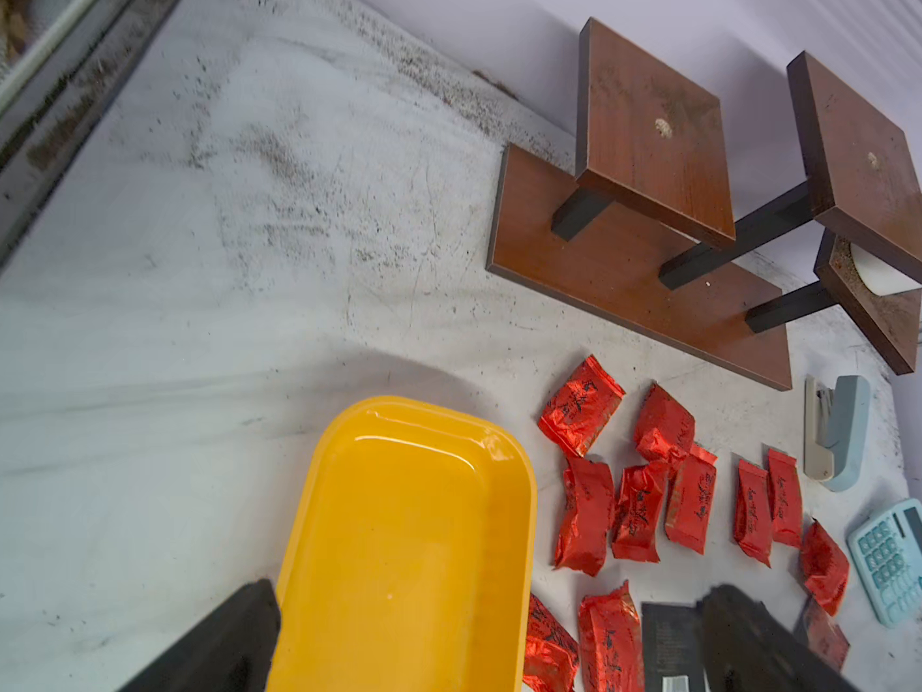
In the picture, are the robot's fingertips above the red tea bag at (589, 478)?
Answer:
no
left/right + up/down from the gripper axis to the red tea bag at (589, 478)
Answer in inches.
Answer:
right by 3.5, down by 7.4
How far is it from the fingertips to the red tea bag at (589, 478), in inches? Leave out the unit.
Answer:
13.1
